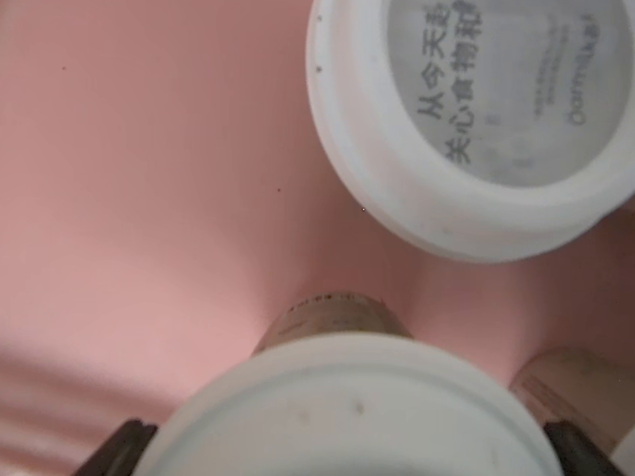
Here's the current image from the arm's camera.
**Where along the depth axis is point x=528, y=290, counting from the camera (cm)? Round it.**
17 centimetres.

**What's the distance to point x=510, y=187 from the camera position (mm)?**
87 millimetres.

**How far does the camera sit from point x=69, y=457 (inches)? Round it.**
6 inches.

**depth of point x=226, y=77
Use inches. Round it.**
6 inches.

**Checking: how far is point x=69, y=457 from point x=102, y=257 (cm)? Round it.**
5 centimetres.

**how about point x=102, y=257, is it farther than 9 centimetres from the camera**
Yes.

